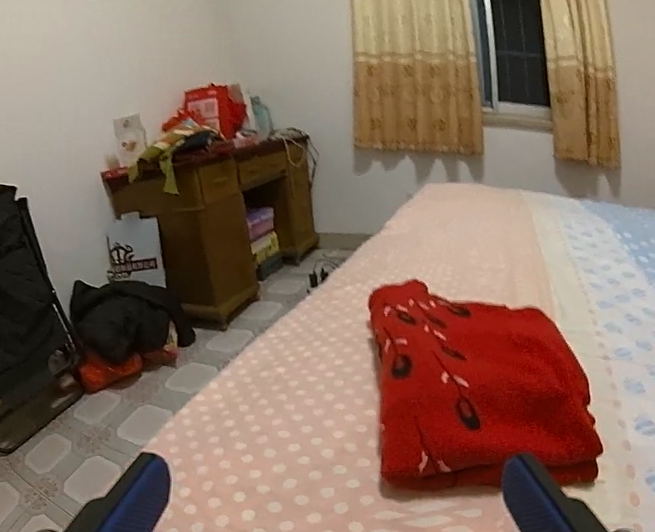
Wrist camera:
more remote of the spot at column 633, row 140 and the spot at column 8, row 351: The spot at column 633, row 140
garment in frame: Y
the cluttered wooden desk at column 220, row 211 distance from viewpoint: 5.8 ft
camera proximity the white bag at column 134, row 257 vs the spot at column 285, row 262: The white bag at column 134, row 257
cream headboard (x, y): Not in the image
